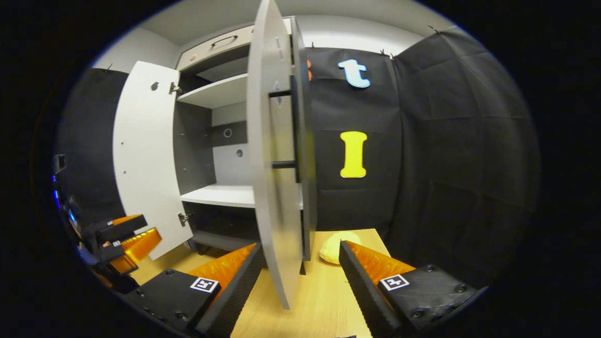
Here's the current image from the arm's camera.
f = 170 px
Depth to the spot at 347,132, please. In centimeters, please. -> Somewhere near 91.5 centimeters.
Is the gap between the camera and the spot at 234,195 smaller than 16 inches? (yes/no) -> No.
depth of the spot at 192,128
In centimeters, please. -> Approximately 60.1 centimeters.
